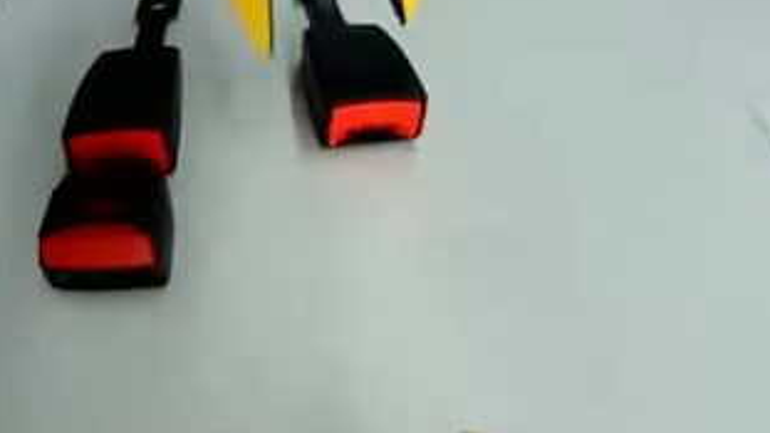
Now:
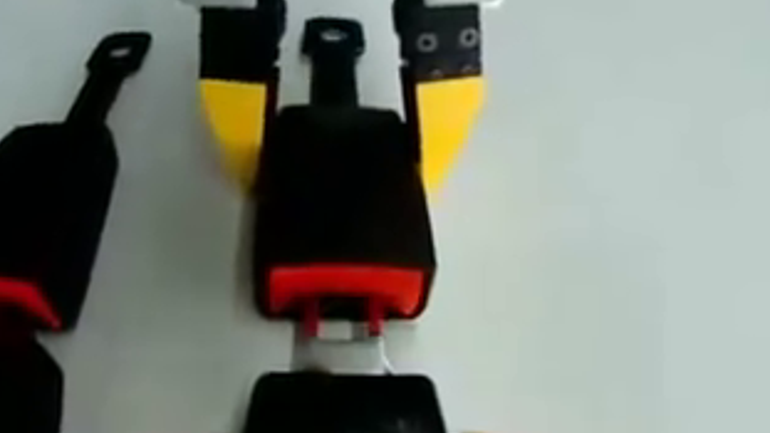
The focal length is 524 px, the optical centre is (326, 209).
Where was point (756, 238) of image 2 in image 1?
[645, 110]
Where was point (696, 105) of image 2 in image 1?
[595, 25]
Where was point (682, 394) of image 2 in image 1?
[593, 198]
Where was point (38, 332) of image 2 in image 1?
[144, 181]
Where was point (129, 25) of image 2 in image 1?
out of view
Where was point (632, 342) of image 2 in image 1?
[551, 165]
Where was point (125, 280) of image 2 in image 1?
[202, 143]
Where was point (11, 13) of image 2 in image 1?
out of view
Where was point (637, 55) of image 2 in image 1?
out of view
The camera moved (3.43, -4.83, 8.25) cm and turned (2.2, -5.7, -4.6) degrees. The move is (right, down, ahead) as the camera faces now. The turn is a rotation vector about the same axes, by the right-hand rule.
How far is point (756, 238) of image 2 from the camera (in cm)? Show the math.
Match in image 1: (645, 110)
Lens distortion: too large to triangulate
Estimated depth ~ 18.3 cm
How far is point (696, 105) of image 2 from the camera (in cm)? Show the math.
Match in image 1: (595, 25)
Lens distortion: too large to triangulate
Estimated depth ~ 23.8 cm
